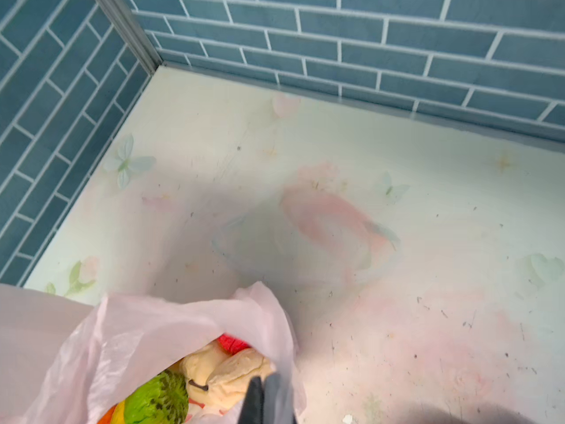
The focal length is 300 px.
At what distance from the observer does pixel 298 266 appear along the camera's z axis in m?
0.430

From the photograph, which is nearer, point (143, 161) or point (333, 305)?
point (333, 305)

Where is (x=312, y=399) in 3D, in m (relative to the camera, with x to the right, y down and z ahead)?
(0.036, 0.218, 0.366)

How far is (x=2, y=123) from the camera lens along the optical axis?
0.460 meters

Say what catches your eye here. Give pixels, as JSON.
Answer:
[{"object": "red berry", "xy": [234, 341]}, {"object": "fruits", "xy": [212, 370]}, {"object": "green ball", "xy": [159, 406]}]

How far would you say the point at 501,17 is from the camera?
34.4 cm

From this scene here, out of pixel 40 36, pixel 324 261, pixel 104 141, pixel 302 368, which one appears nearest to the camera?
pixel 302 368

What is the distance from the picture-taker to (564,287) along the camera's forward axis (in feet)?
1.208

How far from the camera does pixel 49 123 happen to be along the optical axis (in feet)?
1.729

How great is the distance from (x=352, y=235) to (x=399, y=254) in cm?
6.5

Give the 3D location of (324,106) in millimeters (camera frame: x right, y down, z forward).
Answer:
(71, -169, 526)

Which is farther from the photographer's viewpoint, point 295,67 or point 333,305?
point 295,67

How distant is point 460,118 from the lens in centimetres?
48.6

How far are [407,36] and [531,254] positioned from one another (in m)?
0.299

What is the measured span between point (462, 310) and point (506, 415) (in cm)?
10.6

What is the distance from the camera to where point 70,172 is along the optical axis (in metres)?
0.589

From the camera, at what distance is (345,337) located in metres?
0.386

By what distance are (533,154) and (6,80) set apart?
0.788 meters
